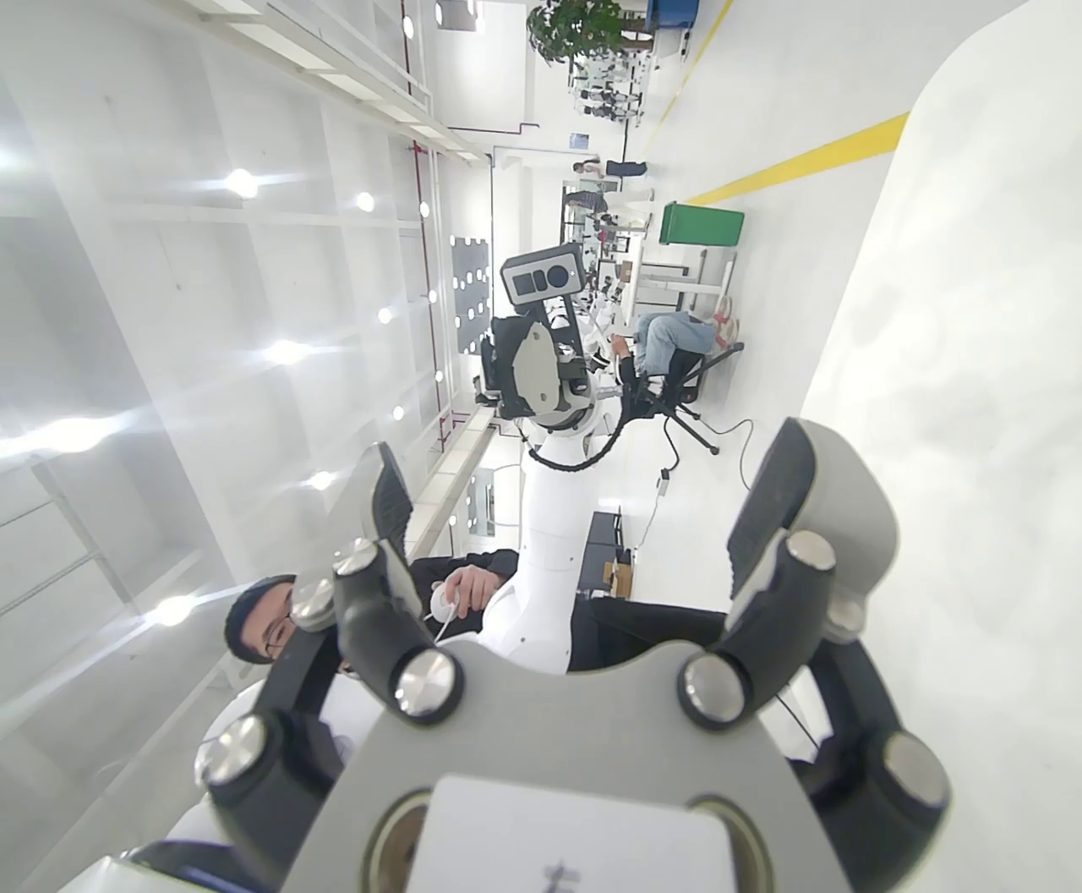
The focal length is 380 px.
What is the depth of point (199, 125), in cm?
360.4
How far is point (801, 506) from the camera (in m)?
0.078
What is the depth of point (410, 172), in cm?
644.0
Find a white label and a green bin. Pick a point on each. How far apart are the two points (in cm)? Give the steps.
White label: at (490, 835), depth: about 4.3 cm
Green bin: at (685, 224), depth: about 229.0 cm
Gap in the image plane: about 141.0 cm
Depth gap = 229.0 - 4.3 = 224.7 cm
Total distance = sqrt(gap in the image plane^2 + depth gap^2) = sqrt(141.0^2 + 224.7^2) = 265.3 cm
